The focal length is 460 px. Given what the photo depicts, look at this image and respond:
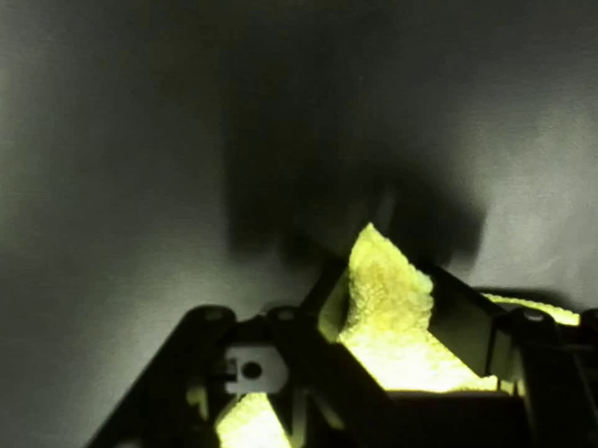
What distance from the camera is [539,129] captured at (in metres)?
0.149

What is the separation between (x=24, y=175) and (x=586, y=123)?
0.182 m

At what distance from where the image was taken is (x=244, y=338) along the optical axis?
12.0 centimetres

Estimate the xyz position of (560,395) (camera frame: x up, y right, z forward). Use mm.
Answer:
(-32, 49, 86)

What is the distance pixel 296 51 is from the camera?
0.136m

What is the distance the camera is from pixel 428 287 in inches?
6.03

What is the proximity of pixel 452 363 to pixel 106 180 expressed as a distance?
132 millimetres

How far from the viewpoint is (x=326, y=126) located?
0.145 m

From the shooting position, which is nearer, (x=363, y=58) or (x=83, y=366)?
(x=363, y=58)

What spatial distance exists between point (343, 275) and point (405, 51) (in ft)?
0.242

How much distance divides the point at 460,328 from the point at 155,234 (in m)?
0.104

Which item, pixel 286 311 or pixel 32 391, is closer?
pixel 286 311

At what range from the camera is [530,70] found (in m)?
0.142

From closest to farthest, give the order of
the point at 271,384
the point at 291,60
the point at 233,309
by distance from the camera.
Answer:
1. the point at 271,384
2. the point at 291,60
3. the point at 233,309

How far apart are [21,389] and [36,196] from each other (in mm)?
82

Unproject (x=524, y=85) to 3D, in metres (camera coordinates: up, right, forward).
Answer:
(0.044, 0.071, 0.144)

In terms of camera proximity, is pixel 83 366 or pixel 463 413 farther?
pixel 83 366

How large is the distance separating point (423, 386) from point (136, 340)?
0.107 metres

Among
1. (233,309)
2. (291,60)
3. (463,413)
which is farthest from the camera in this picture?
(233,309)

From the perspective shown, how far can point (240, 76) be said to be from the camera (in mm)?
138

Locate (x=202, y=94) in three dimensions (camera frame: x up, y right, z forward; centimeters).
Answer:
(3.9, -2.9, 14.0)

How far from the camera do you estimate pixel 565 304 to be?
0.177m

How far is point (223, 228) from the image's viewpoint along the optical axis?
0.156m
